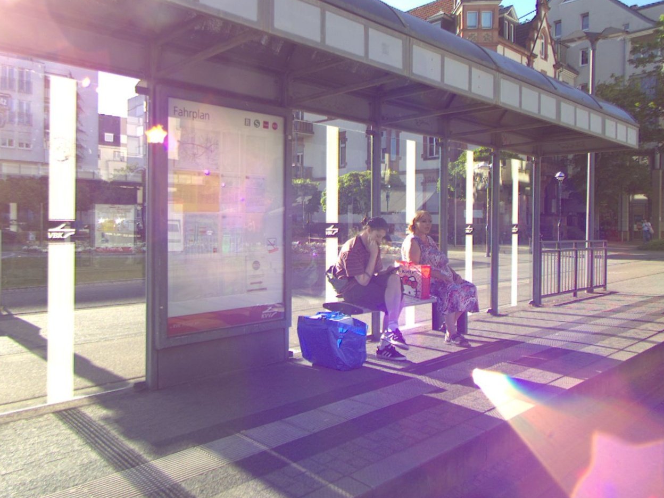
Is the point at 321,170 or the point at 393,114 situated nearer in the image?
the point at 393,114

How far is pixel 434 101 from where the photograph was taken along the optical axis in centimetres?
624

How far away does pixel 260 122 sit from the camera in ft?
14.6

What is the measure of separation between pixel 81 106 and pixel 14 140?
49626 mm

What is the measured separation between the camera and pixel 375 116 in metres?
5.57

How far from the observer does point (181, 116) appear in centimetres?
385

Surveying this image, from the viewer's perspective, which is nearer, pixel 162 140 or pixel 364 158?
pixel 162 140

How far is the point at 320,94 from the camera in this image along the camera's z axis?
14.4 feet

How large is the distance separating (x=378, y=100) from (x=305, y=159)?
42.0 metres

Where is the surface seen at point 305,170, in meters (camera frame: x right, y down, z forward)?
(-2.48, -6.76, 47.03)

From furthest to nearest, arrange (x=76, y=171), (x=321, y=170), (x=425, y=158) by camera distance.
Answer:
1. (x=321, y=170)
2. (x=425, y=158)
3. (x=76, y=171)

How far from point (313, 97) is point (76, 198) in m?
2.34

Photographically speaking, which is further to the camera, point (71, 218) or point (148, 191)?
point (148, 191)

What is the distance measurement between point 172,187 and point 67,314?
5152 millimetres

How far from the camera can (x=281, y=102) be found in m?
4.64

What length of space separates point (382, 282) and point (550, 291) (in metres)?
6.10

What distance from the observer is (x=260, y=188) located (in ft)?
14.6

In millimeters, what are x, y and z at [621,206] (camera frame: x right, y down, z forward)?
(21520, -3134, 41958)

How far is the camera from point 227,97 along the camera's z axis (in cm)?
407

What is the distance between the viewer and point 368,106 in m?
5.58

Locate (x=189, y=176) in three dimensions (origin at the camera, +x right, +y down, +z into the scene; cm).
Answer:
(-110, -53, 394)

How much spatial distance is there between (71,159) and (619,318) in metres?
6.37

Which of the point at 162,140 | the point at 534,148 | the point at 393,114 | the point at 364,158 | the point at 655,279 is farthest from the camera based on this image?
the point at 364,158
